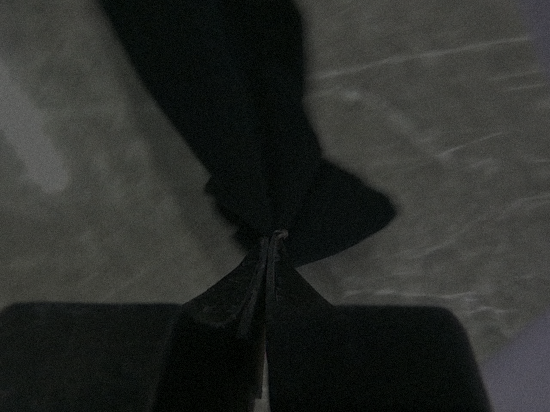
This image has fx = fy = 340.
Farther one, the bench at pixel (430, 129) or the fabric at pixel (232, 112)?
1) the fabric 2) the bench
2)
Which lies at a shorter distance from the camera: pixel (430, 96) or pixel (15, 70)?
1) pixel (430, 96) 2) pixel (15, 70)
2)
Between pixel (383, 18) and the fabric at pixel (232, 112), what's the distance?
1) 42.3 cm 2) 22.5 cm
2)
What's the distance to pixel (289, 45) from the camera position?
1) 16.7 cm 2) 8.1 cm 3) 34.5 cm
3)
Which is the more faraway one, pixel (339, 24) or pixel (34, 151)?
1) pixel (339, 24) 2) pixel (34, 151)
1)
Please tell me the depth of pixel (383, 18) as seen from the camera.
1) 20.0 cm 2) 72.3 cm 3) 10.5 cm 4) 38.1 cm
4)
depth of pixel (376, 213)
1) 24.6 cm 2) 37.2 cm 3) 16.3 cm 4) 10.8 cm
2)
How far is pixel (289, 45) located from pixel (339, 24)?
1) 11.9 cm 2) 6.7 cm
2)
